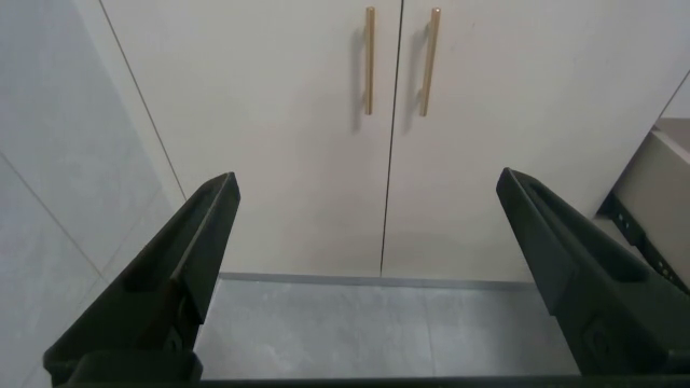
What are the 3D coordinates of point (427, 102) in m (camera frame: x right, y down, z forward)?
(0.121, -0.142, 0.494)

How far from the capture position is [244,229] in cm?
72.9

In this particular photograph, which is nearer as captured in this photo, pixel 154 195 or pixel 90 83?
pixel 90 83

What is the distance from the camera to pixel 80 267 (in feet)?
1.564

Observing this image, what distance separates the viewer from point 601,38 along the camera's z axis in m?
0.440

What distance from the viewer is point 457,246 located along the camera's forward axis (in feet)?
2.430

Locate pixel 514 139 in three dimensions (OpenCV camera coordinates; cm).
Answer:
(27.5, -10.1, 55.0)

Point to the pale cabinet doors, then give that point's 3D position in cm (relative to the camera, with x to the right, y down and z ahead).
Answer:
(302,128), at (-6.6, -11.9, 56.1)

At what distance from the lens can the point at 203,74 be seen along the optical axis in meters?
0.505

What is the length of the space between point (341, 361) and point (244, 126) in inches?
22.31

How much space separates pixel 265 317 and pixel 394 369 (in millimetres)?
337

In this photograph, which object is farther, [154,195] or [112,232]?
[154,195]

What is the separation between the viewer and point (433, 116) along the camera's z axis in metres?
0.533

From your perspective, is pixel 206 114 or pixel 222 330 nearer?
pixel 206 114

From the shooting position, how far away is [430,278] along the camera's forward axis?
0.826 m

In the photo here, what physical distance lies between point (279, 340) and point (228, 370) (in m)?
0.131

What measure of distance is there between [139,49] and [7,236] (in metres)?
0.290

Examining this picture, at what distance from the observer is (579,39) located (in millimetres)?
442
